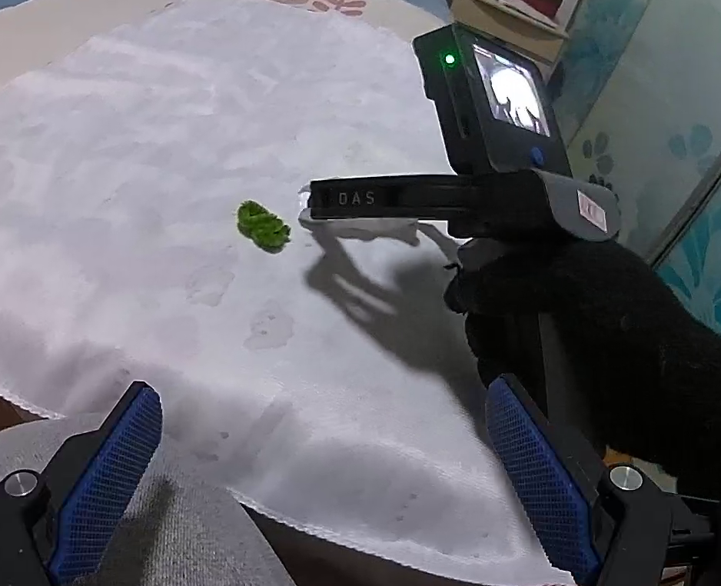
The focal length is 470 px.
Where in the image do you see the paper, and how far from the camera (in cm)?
(375, 232), 30.8 cm

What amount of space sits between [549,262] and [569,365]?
4.3cm

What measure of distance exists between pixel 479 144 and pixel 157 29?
23.28 inches

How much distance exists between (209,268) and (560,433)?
199 mm

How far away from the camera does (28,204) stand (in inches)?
9.88

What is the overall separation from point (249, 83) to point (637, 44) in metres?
1.406

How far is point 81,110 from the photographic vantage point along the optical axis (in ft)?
1.178

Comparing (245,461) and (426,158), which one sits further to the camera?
(426,158)

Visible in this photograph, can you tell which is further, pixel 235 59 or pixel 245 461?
pixel 235 59

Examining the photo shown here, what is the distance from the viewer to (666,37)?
1.061 m

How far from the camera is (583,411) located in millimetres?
177

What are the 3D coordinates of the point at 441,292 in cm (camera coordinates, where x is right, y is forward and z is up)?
(5.1, 29.7, 0.0)

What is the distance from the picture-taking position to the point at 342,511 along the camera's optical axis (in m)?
0.196

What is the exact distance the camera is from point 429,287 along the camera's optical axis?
295 millimetres

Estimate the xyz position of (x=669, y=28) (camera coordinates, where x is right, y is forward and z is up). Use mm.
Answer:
(959, 1042, 773)

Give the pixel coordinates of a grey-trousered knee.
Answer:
[167,581]

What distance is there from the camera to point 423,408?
23.8 centimetres

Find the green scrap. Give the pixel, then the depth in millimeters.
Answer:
(264,227), 266 millimeters

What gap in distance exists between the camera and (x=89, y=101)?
1.222 feet
